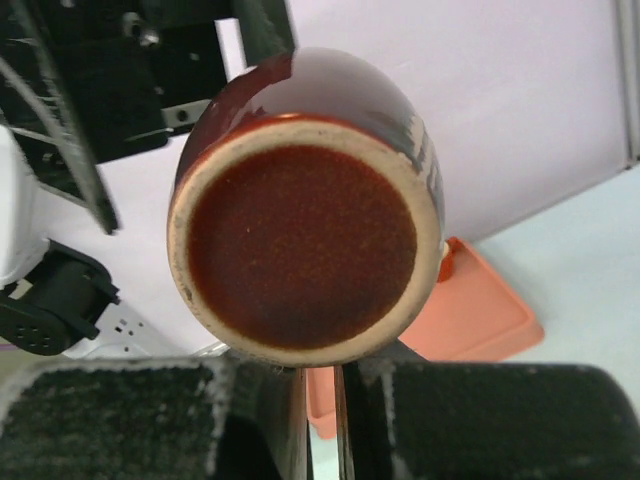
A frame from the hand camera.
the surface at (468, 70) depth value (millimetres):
618
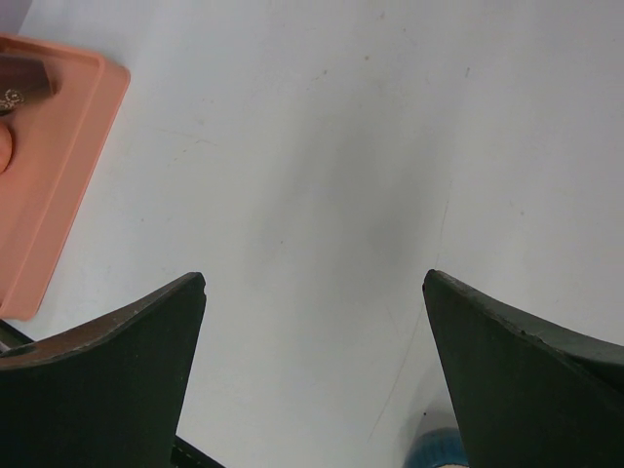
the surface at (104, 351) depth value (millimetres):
80
